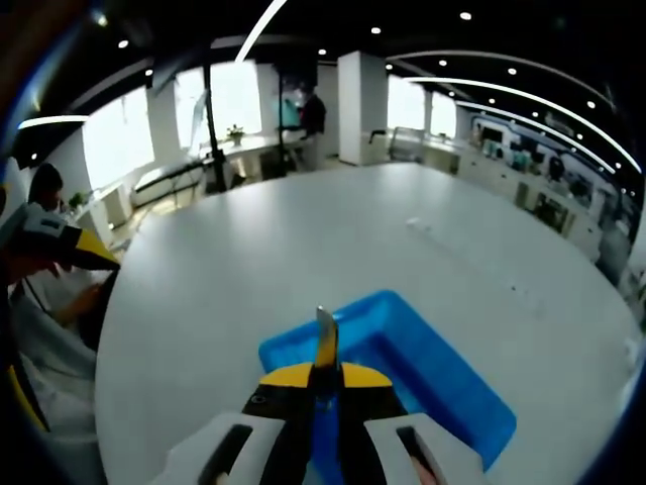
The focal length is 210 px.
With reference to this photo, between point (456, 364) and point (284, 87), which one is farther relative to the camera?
point (284, 87)

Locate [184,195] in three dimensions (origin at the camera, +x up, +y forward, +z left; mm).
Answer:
(1015, 2788, 2280)

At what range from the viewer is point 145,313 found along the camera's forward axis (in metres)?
0.212

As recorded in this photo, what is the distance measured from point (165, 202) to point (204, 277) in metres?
3.727

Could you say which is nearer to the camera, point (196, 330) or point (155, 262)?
point (196, 330)

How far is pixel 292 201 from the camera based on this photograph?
49.0 centimetres

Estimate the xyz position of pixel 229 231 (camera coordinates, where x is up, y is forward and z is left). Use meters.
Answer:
(0.051, 0.382, 0.186)

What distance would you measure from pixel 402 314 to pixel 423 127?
5153 mm

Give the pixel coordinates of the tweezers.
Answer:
(323, 340)

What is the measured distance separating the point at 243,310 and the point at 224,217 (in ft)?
0.946

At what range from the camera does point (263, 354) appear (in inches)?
5.26

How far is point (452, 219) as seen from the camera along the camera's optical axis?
16.52 inches

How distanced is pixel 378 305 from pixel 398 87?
470.8cm

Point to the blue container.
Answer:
(425, 389)

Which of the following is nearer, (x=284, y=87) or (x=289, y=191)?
(x=289, y=191)

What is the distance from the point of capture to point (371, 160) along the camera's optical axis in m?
2.994

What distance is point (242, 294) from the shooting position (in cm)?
25.1

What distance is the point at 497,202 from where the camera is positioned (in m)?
0.557

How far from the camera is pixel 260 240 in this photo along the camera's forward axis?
35.0cm
